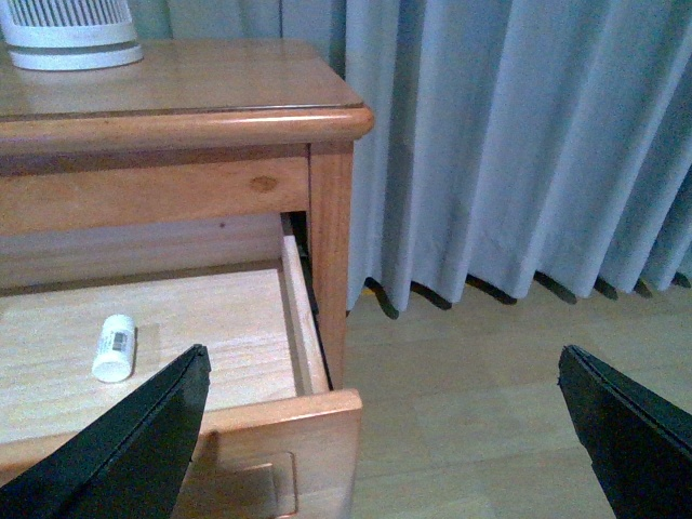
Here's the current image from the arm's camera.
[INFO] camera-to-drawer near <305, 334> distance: 311mm
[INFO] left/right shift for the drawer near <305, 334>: left by 38mm
